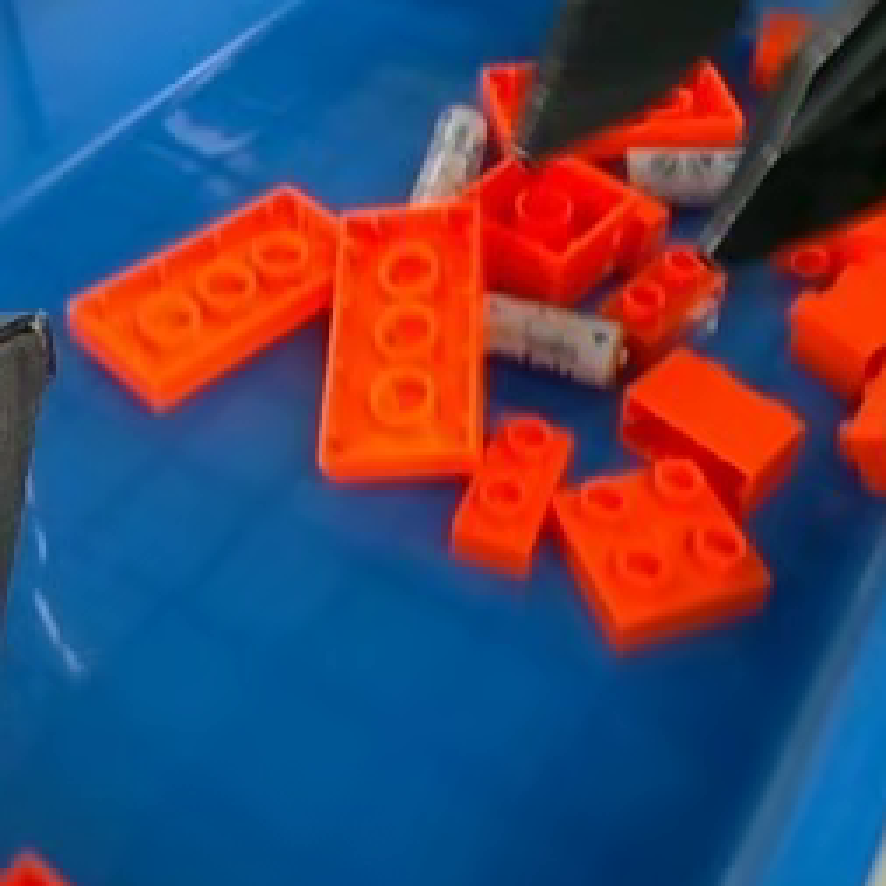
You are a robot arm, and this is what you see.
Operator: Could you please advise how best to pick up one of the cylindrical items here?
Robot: Grip gently across its curved sides.
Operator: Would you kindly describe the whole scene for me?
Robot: A shiny blue bin holds a loose pile of orange toy building bricks, some with their studs up and others showing their hollow undersides. Several whitish cylindrical batteries are mixed in among them. Dark gripper fingers reach in from the top right, and another dark part shows at the left edge.
Operator: Do you know how wide the orange bricks at x=400, y=330 is?
Robot: 2.9cm
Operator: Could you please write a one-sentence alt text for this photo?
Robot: Orange toy bricks and a few whitish batteries lie in a blue plastic bin, with dark gripper fingers reaching in.
